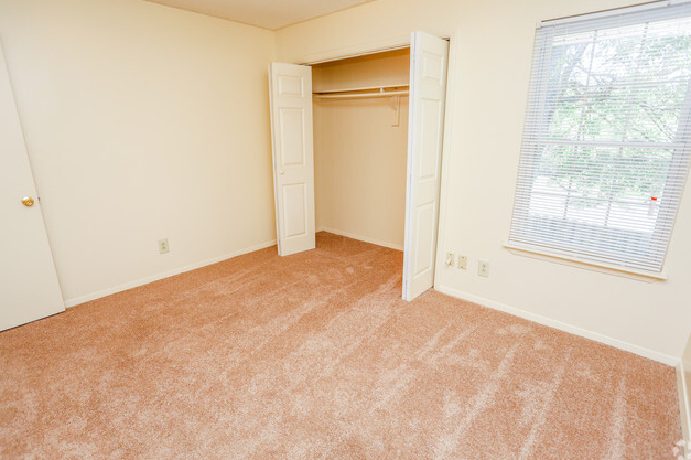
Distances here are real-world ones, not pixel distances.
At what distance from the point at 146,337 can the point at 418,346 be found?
1.87 meters

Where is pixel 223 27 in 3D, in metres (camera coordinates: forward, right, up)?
(3.46, -1.19, 1.97)

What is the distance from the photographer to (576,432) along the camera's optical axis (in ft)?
5.50

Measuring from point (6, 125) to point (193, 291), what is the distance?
5.67 ft

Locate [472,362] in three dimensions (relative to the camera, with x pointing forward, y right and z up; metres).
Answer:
(2.19, 0.78, -0.82)

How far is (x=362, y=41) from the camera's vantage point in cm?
317

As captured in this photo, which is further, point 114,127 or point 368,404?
point 114,127

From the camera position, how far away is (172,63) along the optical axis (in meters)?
3.18

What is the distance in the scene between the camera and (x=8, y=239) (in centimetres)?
247

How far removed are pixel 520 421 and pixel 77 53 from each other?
3775 millimetres

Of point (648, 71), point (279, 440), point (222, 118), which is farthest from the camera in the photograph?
point (222, 118)

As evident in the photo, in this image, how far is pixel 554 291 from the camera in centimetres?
251

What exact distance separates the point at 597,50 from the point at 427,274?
1925mm

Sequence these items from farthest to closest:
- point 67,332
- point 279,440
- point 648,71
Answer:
point 67,332
point 648,71
point 279,440

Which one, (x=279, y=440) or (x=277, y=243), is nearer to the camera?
(x=279, y=440)

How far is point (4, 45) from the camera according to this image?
2368 millimetres

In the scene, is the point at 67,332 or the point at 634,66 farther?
the point at 67,332

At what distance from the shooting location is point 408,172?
266 centimetres

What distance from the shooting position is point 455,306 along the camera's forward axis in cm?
288

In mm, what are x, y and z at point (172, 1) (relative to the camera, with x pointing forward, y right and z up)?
(2971, -1446, 1905)

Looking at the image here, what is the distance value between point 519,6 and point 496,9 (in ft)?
0.49

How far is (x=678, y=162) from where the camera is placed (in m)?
1.96

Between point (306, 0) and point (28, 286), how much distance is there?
3094 mm
